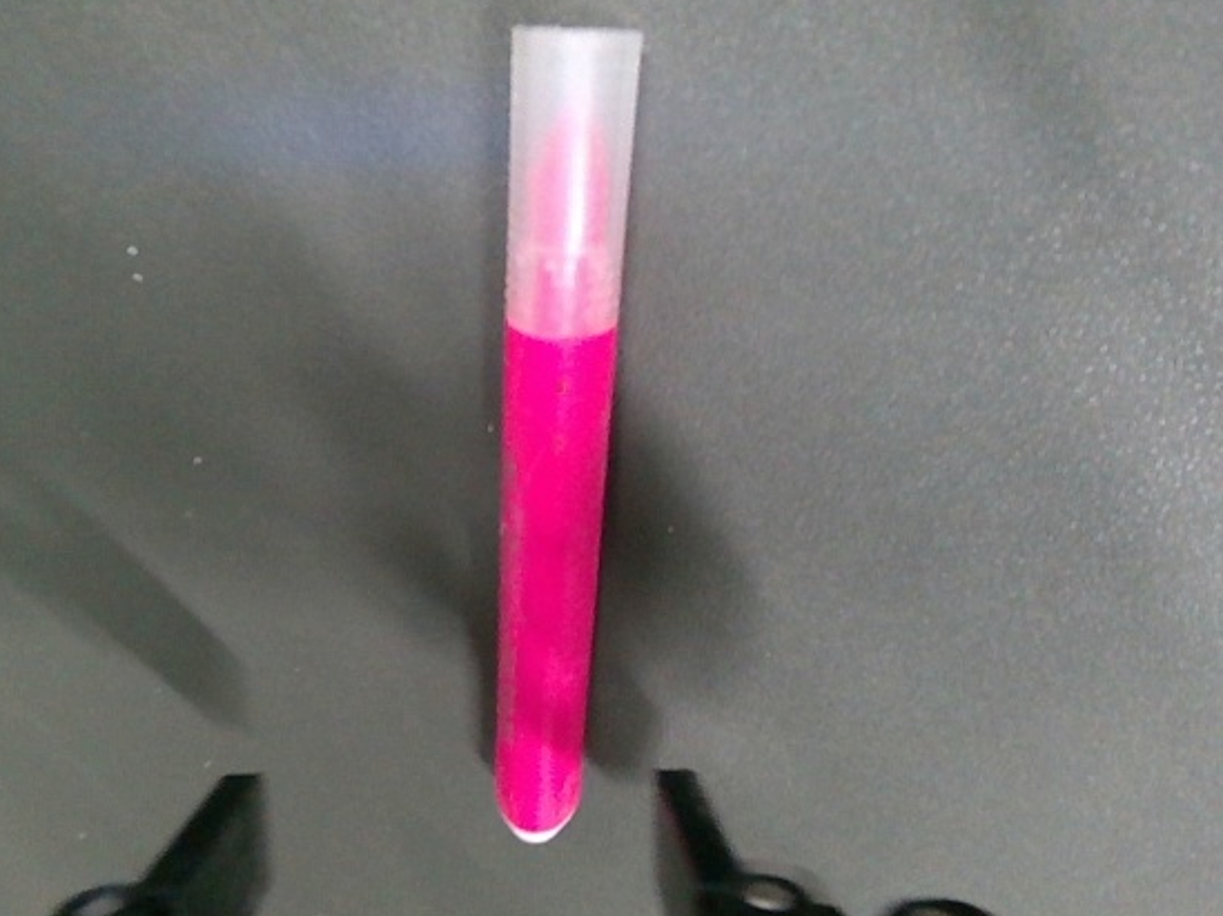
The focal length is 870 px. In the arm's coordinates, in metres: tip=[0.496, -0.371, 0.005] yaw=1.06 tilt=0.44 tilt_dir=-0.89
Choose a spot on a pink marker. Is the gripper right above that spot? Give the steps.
Pink marker: pixel (571, 74)
Going straight down, the gripper lands at: (472, 809)
Error right in the picture ≈ 0.020 m
Error up in the picture ≈ 0.130 m
Picture right, in the arm's axes = (cos(yaw), sin(yaw)) = (cos(1.06), sin(1.06)) = (0.489, 0.872)
Picture up, in the arm's axes = (-sin(yaw), cos(yaw)) = (-0.872, 0.489)
Move = error right × picture right + error up × picture up = 0.020 × (0.489, 0.872) + 0.130 × (-0.872, 0.489) = (-0.104, 0.081) m
Target = tip + move = (0.496, -0.371) + (-0.104, 0.081) = (0.392, -0.290) m
Length of the move = √((-0.104)² + 0.081²) = 0.132 m
Lined up (within 0.02 m)? 0.132 ≥ 0.02, so no
